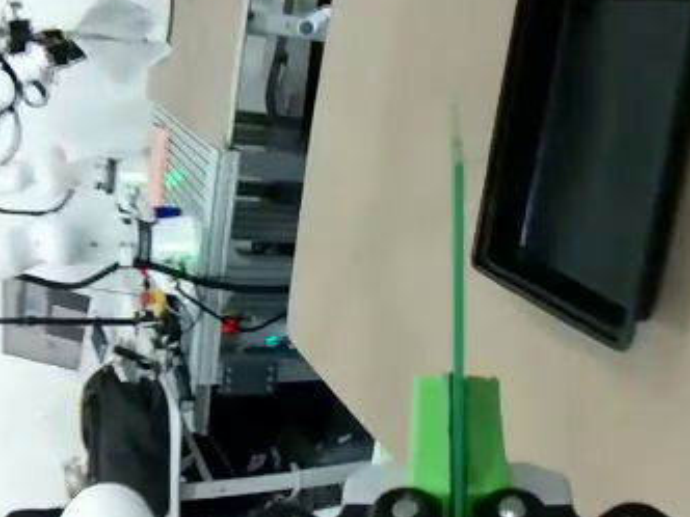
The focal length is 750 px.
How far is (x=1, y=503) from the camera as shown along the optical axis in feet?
9.743

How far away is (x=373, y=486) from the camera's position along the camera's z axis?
13.3cm

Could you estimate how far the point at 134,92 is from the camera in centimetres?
278.3

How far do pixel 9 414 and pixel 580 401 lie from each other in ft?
9.816

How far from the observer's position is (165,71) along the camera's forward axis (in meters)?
2.276

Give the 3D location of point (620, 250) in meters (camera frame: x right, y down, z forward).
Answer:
(0.146, -0.004, 0.377)

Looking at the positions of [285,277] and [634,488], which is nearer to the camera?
[634,488]

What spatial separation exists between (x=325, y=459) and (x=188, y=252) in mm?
1012

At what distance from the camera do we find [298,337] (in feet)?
2.621

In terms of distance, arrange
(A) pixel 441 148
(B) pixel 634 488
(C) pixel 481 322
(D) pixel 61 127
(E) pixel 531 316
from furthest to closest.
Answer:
(D) pixel 61 127
(A) pixel 441 148
(C) pixel 481 322
(E) pixel 531 316
(B) pixel 634 488

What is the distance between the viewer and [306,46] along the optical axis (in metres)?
2.154

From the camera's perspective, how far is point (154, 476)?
1837 millimetres

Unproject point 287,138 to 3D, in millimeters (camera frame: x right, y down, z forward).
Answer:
(-179, -366, 2254)

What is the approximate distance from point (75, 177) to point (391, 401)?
2.085 meters

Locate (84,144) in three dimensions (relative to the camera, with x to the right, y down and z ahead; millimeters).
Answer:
(-1017, -427, 2739)

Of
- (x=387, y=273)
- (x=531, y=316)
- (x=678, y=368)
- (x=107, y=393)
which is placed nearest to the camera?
(x=678, y=368)

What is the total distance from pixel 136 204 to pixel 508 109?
220.1 cm

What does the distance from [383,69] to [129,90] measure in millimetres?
2370

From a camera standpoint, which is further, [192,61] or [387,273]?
[192,61]

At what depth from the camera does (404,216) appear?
0.595 meters

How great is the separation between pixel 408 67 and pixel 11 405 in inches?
111.28

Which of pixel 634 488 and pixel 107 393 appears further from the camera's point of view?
pixel 107 393

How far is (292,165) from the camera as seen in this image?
179.6 cm
